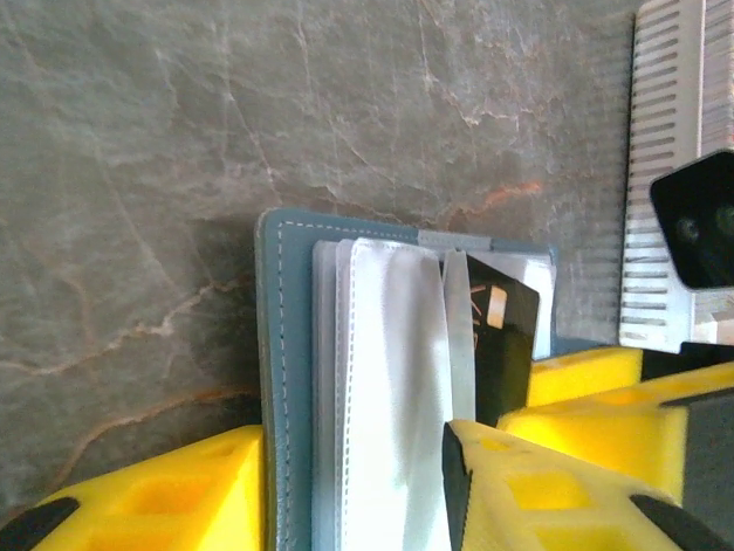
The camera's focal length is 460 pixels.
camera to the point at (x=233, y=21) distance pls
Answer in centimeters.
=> 9.3 cm
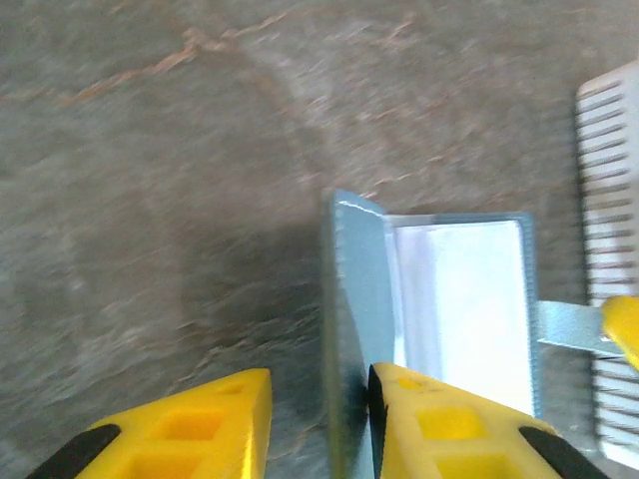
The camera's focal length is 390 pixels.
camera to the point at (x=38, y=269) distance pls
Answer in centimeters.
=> 8.8 cm
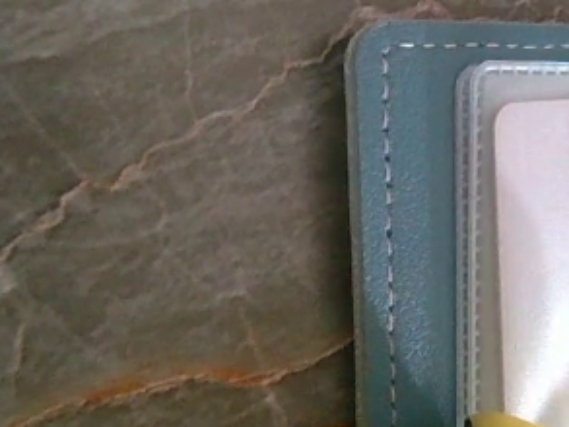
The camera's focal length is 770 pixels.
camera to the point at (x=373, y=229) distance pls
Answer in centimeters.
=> 8.8 cm
